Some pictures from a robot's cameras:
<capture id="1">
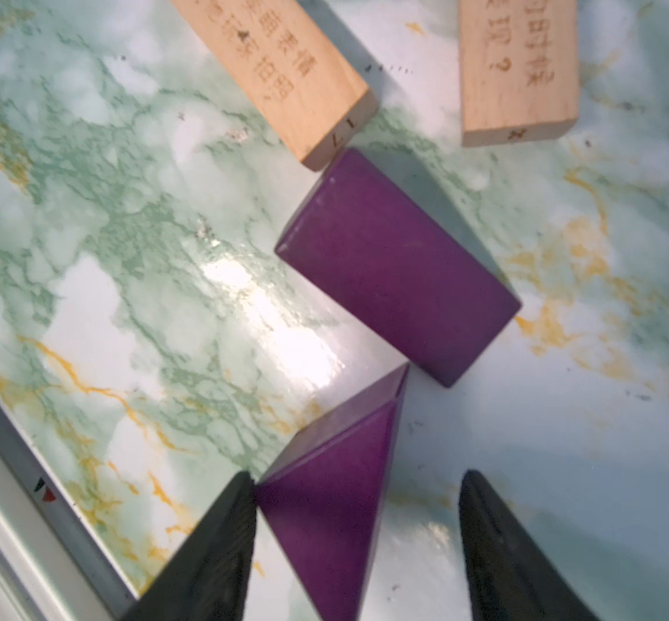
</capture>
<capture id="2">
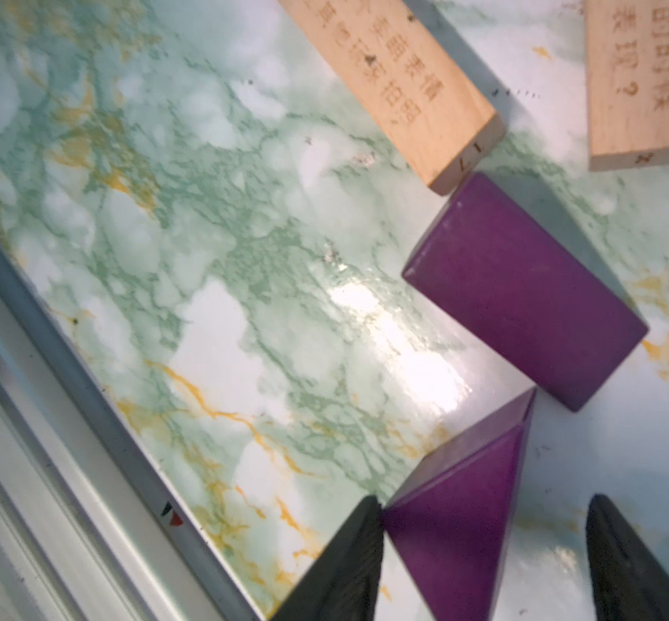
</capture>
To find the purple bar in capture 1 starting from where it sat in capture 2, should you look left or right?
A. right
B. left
B. left
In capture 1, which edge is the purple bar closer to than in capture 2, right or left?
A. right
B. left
B. left
